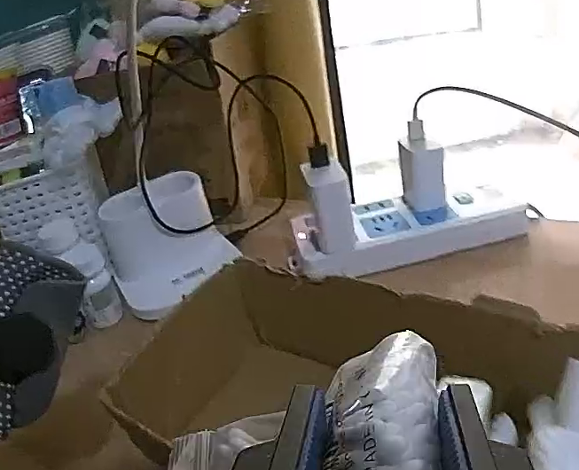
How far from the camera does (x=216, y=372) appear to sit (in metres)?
0.33

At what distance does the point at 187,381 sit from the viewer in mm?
309

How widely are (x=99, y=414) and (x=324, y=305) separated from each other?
6.71 inches

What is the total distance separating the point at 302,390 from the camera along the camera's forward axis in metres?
0.12

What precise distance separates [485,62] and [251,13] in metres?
1.52

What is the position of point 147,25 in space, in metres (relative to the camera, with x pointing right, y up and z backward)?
(-0.139, 0.196, -0.478)

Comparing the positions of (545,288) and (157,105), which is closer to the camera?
(545,288)

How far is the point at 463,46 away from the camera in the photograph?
5.962ft

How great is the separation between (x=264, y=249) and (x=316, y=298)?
176 millimetres

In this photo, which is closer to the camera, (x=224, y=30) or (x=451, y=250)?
(x=451, y=250)

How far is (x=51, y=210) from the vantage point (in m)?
0.44

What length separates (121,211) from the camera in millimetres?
445

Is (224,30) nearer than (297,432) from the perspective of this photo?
No

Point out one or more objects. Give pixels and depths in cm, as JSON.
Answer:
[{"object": "cardboard box", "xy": [387, 311], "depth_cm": 28.1}]

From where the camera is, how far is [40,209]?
433 mm

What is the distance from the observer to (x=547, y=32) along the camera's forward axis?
155.9 centimetres

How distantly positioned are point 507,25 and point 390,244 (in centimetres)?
154.6

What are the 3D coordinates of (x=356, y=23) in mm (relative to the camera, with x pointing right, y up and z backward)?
(229, 784, -1911)
